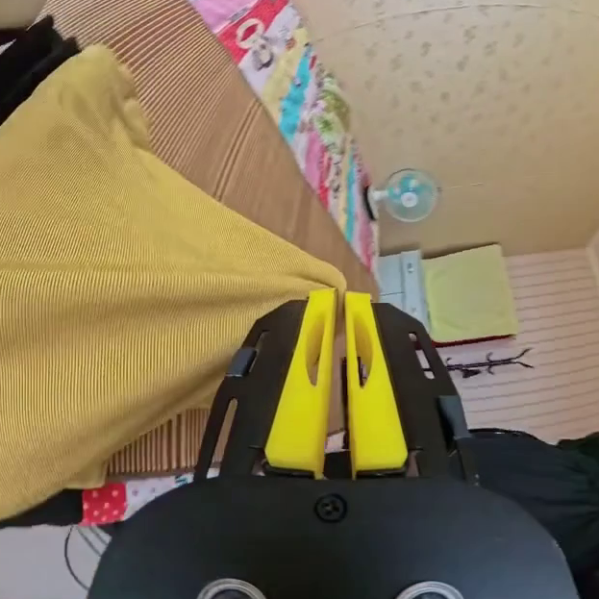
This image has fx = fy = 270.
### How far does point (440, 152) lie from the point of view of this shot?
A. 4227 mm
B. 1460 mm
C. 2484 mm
B

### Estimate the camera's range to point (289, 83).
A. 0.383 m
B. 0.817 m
B

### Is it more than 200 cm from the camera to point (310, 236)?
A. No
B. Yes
A

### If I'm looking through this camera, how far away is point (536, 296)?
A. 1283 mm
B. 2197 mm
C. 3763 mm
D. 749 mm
B

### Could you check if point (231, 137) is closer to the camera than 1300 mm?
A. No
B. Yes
B

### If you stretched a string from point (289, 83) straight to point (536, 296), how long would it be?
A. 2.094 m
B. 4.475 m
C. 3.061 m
C

